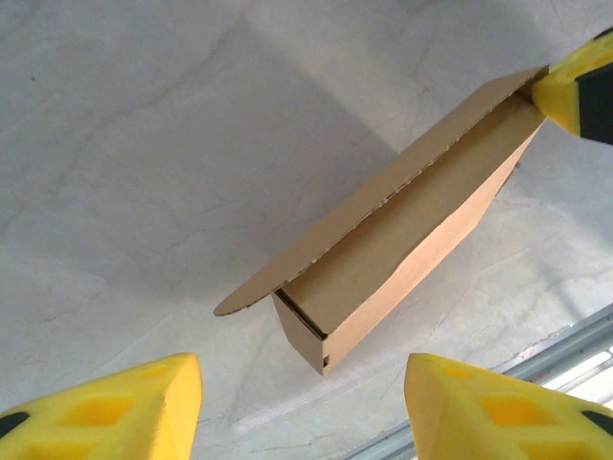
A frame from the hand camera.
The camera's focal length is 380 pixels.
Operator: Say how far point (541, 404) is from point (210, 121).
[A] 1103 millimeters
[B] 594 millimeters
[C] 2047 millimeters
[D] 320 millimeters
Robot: [D] 320 millimeters
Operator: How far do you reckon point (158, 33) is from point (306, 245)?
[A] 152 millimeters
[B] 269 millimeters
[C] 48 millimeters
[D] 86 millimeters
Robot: [B] 269 millimeters
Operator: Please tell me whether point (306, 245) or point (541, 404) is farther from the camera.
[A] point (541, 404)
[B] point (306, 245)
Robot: [B] point (306, 245)
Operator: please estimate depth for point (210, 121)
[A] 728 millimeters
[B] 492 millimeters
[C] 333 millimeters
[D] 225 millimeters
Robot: [C] 333 millimeters
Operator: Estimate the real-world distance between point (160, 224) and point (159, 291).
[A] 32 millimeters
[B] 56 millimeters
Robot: [B] 56 millimeters
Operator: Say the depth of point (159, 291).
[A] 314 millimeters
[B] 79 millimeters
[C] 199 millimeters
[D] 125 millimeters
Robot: [A] 314 millimeters
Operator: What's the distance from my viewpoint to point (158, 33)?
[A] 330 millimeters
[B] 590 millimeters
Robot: [A] 330 millimeters
